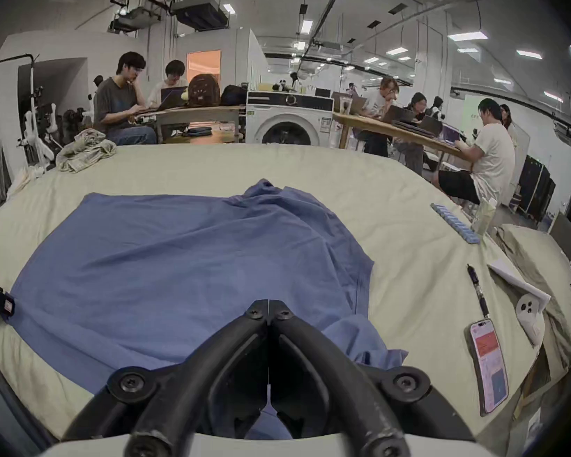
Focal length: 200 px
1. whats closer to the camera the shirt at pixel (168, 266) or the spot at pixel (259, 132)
the shirt at pixel (168, 266)
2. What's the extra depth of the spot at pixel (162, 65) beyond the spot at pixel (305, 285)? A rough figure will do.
3.22 m
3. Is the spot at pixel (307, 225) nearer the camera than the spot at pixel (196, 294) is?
no
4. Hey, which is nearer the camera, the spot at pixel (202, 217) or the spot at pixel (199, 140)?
the spot at pixel (202, 217)
